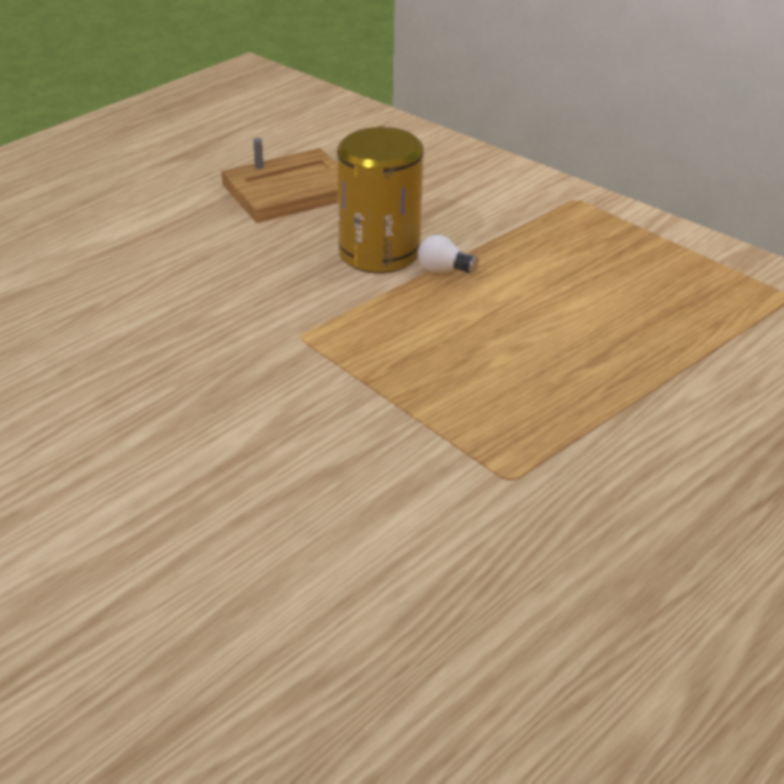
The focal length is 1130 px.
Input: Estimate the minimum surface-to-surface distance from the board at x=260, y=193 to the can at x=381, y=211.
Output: 67 millimeters.
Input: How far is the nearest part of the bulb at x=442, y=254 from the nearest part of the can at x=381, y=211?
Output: 5 millimeters.
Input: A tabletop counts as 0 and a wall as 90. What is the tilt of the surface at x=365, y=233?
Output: 90 deg.
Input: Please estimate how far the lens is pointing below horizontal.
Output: 38 deg.
